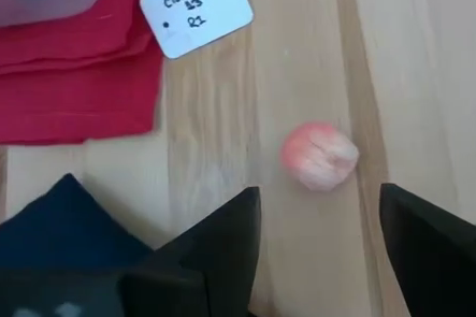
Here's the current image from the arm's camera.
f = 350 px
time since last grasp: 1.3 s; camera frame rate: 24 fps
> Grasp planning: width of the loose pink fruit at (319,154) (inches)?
1.2
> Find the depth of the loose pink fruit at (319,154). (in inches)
5.6
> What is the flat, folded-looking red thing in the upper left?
It looks like a folded piece of red cloth.
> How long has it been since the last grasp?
It has been 1.3 s since the last grasp.
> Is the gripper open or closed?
The gripper is open, with a wide gap between its two dark fingers.
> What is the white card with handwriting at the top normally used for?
Labelling or marking something
